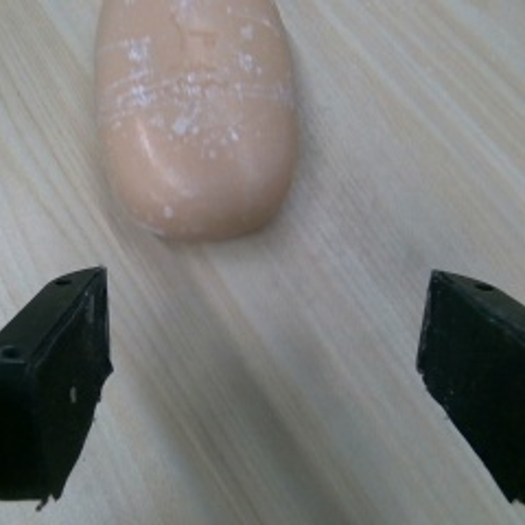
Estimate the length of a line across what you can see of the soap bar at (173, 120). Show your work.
True size ≈ 5.5 cm
Edges: (97, 120), (296, 120)
Apparent size = 296 − 97 = 199 px
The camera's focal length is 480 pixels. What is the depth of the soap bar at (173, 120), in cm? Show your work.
Depth = focal length × true size / apparent size = 480 × 5.5 / 199 = 13.3 cm
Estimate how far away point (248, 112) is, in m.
0.127
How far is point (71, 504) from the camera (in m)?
0.132
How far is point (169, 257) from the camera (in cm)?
14.6
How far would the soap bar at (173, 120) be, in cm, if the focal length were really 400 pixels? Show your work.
Depth = focal length × true size / apparent size = 400 × 5.5 / 199 = 11.1 cm
